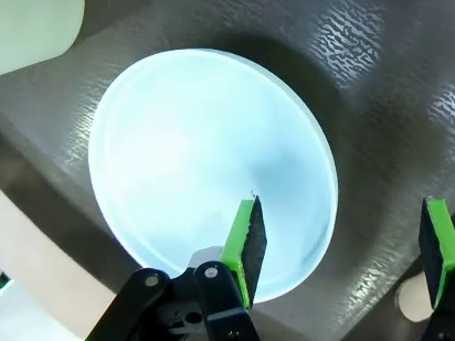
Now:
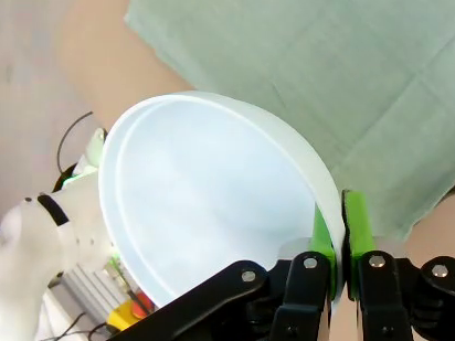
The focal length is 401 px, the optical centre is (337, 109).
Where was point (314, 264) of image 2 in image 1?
on the gripper
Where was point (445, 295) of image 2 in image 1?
on the gripper
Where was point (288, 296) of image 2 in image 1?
on the gripper
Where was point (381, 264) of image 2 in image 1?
on the gripper
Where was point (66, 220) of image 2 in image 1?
out of view
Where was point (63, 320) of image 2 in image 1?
out of view
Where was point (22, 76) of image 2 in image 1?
out of view
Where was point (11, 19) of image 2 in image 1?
out of view
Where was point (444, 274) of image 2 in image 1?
on the gripper
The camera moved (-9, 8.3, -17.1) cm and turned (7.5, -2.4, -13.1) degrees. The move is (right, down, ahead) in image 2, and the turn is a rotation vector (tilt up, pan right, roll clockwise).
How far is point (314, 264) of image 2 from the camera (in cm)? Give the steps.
Same point in image 1: it moves with the camera, so can't triangulate
Depth by eye ≈ 10.8 cm
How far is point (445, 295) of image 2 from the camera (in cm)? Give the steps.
Same point in image 1: it moves with the camera, so can't triangulate
Depth by eye ≈ 9.4 cm
